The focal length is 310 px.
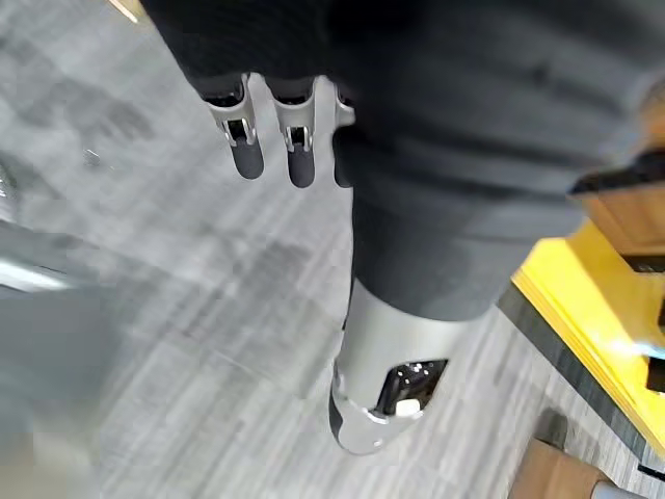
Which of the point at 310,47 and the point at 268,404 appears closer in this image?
the point at 310,47

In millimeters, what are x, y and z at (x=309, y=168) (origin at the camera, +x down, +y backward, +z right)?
(-52, -183, -19)

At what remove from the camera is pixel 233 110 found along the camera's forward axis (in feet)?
0.459

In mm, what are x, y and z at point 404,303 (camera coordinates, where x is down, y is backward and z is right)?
(12, -83, 17)

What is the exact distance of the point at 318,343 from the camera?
682 millimetres

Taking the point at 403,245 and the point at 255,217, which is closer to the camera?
the point at 403,245

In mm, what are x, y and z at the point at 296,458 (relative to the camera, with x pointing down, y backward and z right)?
(414, -649, -92)

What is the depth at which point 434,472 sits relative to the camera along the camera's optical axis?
2.691 ft

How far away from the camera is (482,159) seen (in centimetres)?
5.7

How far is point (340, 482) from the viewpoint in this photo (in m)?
0.693

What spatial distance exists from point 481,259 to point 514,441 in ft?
3.987

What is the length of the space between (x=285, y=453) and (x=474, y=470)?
1.957ft

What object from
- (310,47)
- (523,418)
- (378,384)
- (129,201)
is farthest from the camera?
(523,418)

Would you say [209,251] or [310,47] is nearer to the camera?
[310,47]

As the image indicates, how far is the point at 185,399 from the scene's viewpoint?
0.566 meters

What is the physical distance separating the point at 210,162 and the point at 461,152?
62.4 cm

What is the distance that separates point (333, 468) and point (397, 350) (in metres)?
0.734

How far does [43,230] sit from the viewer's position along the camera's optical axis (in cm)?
55.8

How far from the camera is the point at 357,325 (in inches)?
3.96

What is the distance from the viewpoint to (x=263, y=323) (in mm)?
623

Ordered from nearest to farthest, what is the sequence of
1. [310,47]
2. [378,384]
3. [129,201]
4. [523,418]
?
1. [310,47]
2. [378,384]
3. [129,201]
4. [523,418]

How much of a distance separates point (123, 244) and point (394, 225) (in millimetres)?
609

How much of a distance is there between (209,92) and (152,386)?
1.903 ft
